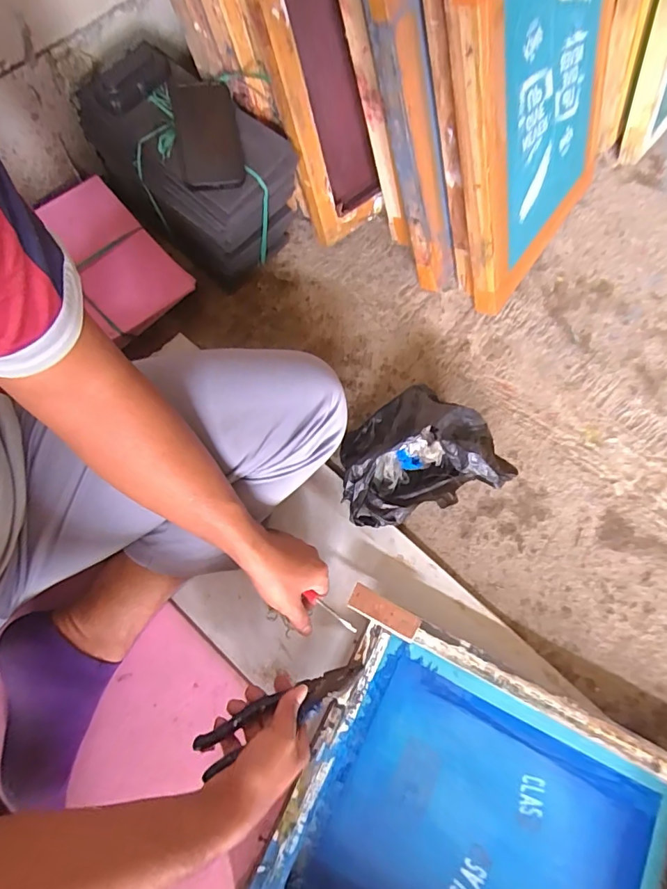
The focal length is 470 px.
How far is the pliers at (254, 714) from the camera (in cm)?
51.5
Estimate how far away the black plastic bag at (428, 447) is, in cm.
64.6
